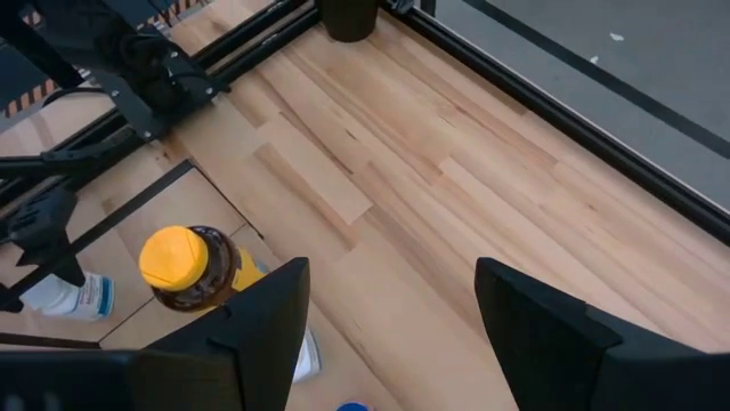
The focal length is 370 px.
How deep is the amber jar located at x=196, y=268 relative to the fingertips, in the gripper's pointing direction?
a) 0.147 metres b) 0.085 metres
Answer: a
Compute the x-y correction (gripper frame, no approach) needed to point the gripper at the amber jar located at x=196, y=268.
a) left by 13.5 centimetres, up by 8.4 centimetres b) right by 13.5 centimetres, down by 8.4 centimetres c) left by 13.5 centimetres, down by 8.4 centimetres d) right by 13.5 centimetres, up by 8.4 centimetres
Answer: c
